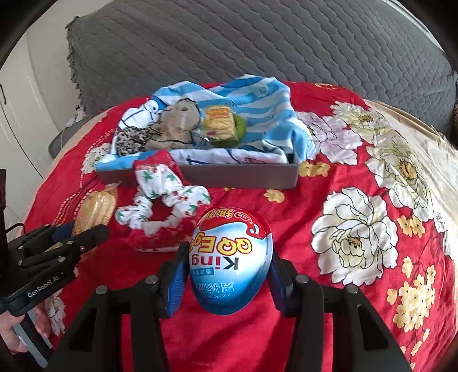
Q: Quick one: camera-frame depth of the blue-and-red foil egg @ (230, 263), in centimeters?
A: 8.1
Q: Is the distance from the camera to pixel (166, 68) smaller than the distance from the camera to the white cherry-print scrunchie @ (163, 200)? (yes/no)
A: no
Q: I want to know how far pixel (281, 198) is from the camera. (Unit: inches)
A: 7.3
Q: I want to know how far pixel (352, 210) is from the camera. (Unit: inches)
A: 5.9
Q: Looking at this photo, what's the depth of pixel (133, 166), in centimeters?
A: 17.1
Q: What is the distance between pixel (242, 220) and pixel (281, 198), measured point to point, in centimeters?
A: 10.4
